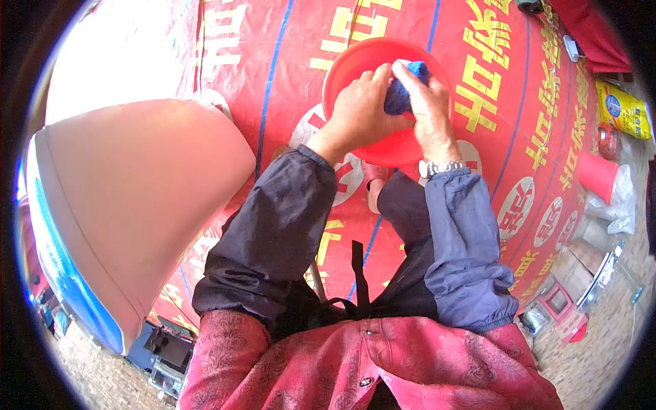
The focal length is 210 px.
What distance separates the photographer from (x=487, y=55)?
0.54 metres

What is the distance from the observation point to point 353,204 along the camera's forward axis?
0.82 meters

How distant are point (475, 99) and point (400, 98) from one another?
65.5 cm

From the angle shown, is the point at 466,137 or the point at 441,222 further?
the point at 466,137

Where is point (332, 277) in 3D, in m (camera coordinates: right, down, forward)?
(-0.045, 0.341, 0.987)

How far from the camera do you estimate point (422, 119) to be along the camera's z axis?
23.5 cm

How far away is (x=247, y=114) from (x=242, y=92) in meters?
0.09

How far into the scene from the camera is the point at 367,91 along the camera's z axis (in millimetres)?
227

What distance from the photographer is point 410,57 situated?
350 millimetres

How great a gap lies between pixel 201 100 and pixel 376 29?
681 millimetres

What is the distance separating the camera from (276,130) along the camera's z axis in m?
0.68

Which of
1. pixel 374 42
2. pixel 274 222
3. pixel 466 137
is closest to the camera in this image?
pixel 274 222

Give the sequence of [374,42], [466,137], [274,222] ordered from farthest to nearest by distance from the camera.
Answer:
[466,137], [374,42], [274,222]

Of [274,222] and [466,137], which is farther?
[466,137]

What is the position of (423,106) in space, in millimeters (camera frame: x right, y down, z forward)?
(102, -126, 227)

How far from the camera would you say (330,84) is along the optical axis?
386 millimetres

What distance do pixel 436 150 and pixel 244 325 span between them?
297 mm

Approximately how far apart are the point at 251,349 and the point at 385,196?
54.6cm

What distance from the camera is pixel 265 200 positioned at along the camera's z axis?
0.21m

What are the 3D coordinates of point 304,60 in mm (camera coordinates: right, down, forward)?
(-123, -491, 572)

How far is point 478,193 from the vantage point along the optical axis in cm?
22.5

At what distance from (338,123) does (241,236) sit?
0.548 feet
